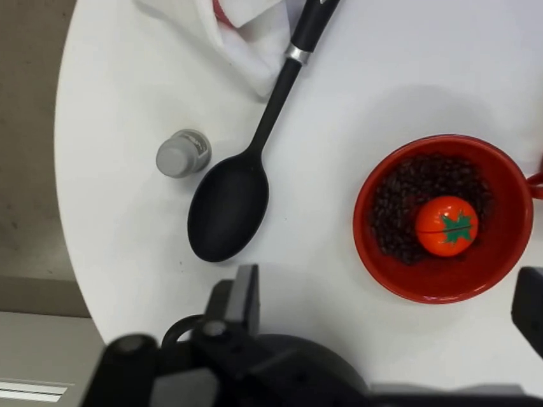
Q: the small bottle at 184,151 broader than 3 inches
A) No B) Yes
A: A
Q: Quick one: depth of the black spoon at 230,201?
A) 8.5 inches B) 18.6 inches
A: B
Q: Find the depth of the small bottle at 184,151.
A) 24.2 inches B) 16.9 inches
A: B
